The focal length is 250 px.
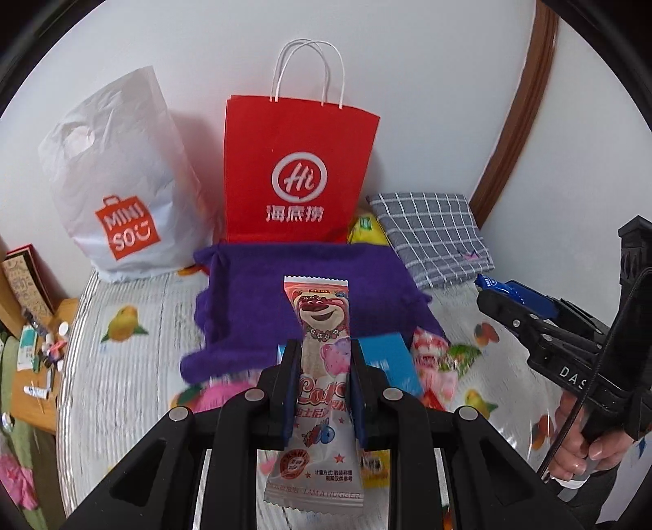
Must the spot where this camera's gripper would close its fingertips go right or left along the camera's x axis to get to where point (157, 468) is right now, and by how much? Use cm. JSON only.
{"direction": "left", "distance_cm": 4.4}

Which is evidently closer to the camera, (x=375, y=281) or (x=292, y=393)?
(x=292, y=393)

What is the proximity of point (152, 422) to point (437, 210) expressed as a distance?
27.21 inches

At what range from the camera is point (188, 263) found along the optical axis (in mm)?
379

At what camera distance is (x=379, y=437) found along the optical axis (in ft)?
0.202

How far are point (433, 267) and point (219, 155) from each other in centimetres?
45.5

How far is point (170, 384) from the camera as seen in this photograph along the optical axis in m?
0.250

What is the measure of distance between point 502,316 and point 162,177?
379 millimetres

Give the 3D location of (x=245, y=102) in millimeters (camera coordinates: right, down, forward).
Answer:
(-97, -229, 248)

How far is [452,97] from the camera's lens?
1.267 feet

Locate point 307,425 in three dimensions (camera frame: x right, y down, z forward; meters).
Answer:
(-0.005, 0.052, 0.081)

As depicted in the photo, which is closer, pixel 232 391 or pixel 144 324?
pixel 232 391

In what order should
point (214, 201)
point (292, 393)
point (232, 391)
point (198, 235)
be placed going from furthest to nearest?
point (214, 201) > point (198, 235) > point (232, 391) > point (292, 393)

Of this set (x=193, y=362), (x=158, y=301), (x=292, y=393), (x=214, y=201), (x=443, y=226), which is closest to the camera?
(x=292, y=393)

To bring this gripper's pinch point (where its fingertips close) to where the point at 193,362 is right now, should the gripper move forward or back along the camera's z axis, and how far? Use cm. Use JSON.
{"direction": "forward", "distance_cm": 12.0}

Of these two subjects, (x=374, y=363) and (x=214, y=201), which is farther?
(x=214, y=201)

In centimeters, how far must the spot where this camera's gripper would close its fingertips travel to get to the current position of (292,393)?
5.0

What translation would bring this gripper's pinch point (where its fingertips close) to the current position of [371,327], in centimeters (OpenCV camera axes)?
(7.6, 3.3, 24.1)

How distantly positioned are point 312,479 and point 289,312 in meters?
0.306

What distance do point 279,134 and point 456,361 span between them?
40.3 cm

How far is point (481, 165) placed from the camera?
1.817ft

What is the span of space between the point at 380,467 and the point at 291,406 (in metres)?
0.201

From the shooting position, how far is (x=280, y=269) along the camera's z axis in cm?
42.2

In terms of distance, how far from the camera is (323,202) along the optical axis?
1.307 ft

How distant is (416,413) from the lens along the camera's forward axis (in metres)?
0.063

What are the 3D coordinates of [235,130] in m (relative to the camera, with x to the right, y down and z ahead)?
(-0.112, -0.200, 0.272)

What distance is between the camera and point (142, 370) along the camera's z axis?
25.0cm
